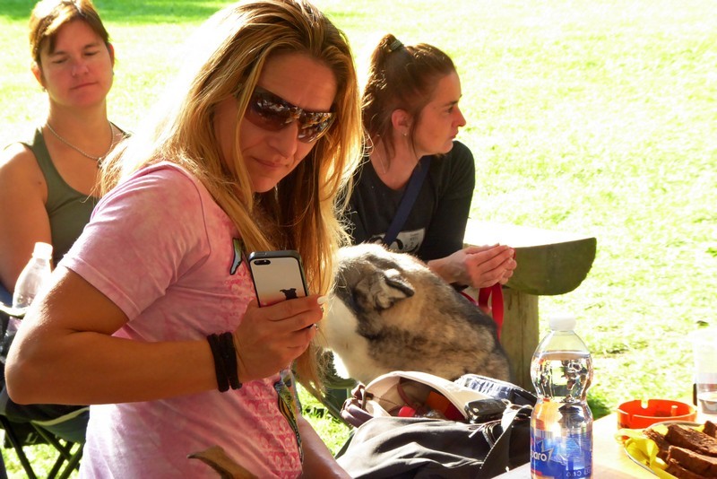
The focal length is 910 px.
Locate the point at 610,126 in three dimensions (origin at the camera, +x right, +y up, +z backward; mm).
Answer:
(2784, 1241, -10039)

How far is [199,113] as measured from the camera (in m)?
1.73

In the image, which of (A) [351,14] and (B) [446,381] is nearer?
(B) [446,381]

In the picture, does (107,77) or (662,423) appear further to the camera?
(107,77)

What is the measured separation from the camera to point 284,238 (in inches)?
81.5

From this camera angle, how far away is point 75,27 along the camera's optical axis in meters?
3.80

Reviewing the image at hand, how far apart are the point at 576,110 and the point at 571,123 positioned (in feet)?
1.52

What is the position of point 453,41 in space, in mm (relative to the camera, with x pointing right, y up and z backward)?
(1413, 2925, -13469)

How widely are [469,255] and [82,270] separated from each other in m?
2.31

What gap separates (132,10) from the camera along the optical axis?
1692cm

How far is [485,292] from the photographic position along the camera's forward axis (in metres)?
3.85

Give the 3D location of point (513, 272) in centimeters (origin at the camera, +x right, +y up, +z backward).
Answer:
(69, -15, -407)

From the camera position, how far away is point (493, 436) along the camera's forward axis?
2309 millimetres

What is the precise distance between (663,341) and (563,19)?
9896 mm

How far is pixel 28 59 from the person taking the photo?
13461 millimetres

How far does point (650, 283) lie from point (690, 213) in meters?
1.52

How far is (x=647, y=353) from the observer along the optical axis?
530 centimetres

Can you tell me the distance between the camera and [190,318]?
1679mm

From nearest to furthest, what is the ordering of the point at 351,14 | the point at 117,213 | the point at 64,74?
1. the point at 117,213
2. the point at 64,74
3. the point at 351,14

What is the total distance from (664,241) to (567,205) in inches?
45.1

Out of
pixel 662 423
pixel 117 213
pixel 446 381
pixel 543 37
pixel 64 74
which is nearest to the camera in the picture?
pixel 117 213

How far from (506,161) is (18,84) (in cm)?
686

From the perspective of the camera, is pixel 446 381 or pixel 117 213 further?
pixel 446 381
